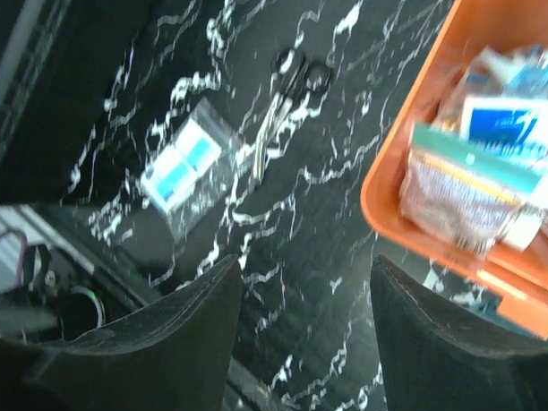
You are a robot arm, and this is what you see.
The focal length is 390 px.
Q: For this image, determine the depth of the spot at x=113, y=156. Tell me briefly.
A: About 476 mm.
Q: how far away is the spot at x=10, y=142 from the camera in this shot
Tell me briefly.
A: 395 mm, roughly.
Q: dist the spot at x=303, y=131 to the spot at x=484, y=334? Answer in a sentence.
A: It comes to 318 mm.
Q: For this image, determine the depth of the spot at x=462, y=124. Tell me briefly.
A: About 245 mm.
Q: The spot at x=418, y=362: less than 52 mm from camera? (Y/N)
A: N
